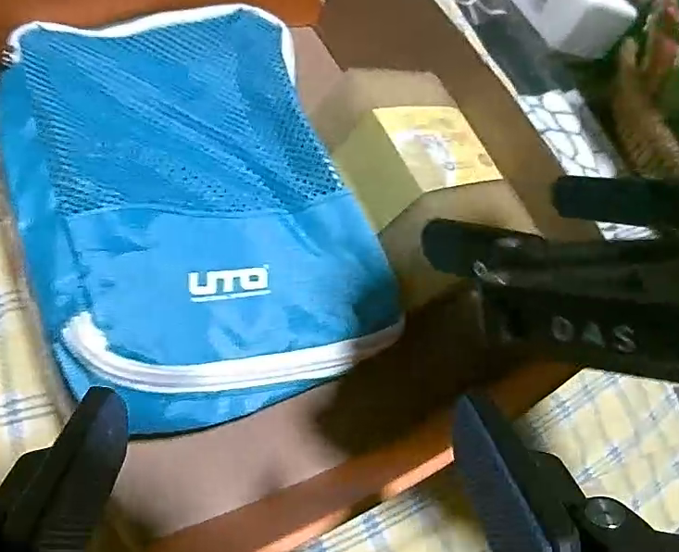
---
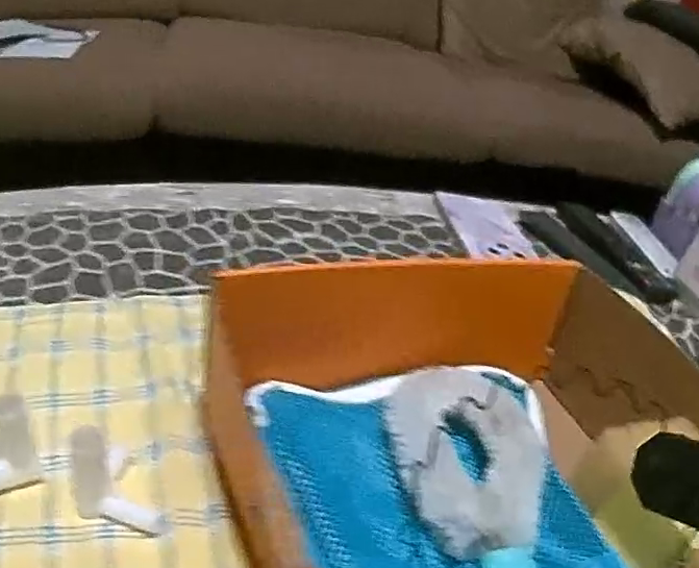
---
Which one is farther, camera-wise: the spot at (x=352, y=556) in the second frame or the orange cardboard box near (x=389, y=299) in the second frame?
Of the spot at (x=352, y=556) in the second frame and the orange cardboard box near (x=389, y=299) in the second frame, the one sitting further away is the orange cardboard box near (x=389, y=299) in the second frame.
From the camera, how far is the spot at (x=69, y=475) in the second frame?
The distance between the lens and the spot at (x=69, y=475) in the second frame is 29.7cm.
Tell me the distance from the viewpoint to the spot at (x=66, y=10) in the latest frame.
The range from the camera to the spot at (x=66, y=10) in the latest frame is 130.1cm.
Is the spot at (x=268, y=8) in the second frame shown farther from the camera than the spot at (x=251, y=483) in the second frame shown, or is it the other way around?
Comparing the spot at (x=251, y=483) in the second frame shown and the spot at (x=268, y=8) in the second frame shown, the more distant object is the spot at (x=268, y=8) in the second frame shown.
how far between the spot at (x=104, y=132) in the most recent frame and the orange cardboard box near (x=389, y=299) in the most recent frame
As the crow flies, the spot at (x=104, y=132) in the most recent frame to the orange cardboard box near (x=389, y=299) in the most recent frame is 78.5cm.
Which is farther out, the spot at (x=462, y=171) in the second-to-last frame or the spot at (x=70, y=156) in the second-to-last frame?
Checking the spot at (x=462, y=171) in the second-to-last frame against the spot at (x=70, y=156) in the second-to-last frame, the farther from the camera turns out to be the spot at (x=462, y=171) in the second-to-last frame.
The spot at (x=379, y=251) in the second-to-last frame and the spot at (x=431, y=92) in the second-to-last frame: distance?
The spot at (x=379, y=251) in the second-to-last frame and the spot at (x=431, y=92) in the second-to-last frame sit about 10.1cm from each other.
